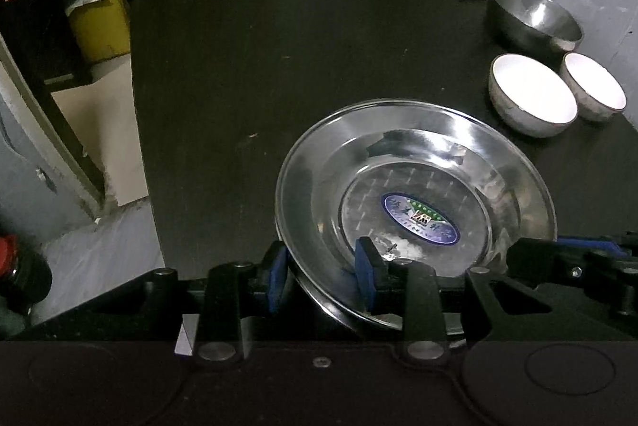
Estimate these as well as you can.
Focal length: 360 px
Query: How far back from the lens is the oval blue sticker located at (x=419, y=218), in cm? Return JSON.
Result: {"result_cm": 19.6}
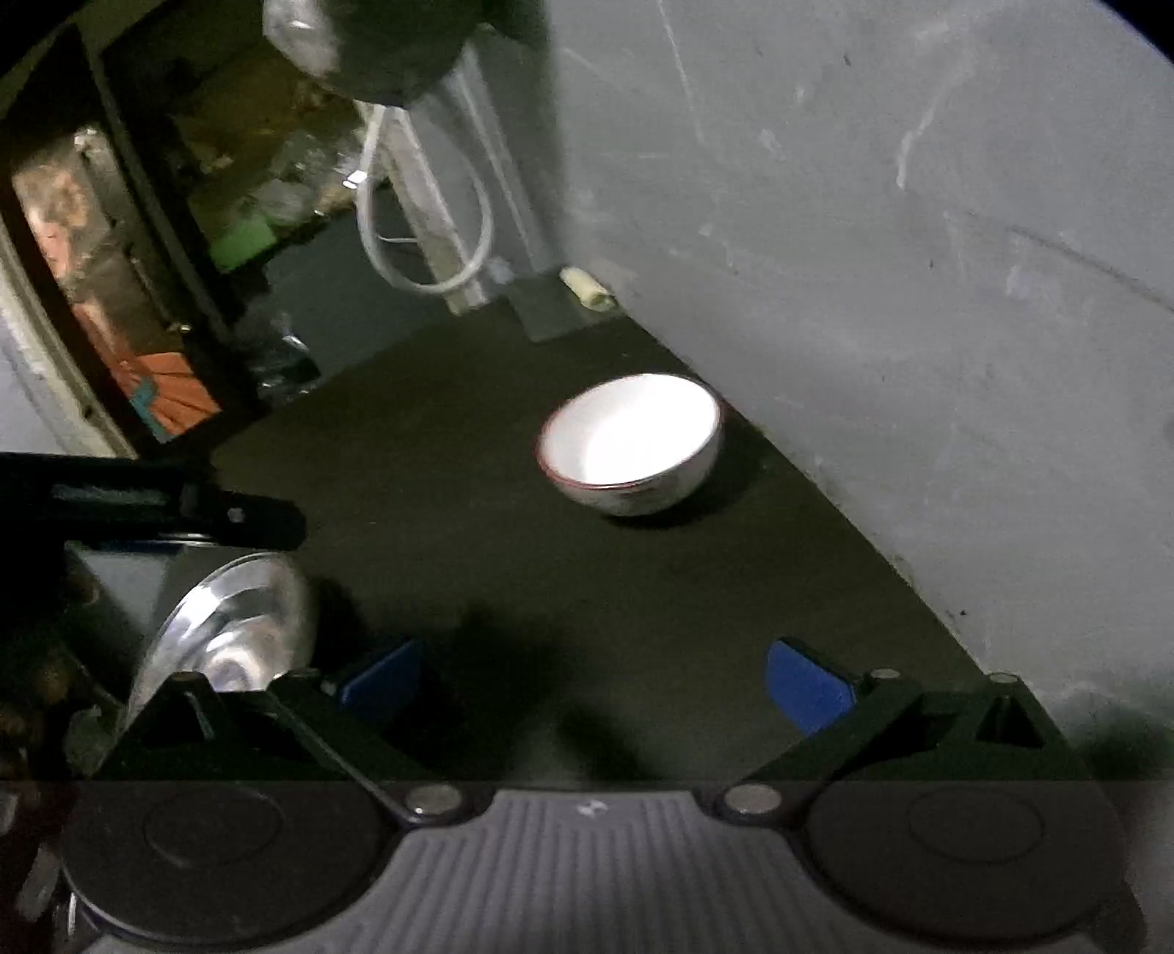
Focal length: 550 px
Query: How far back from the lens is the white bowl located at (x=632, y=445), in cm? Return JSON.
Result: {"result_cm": 25.6}
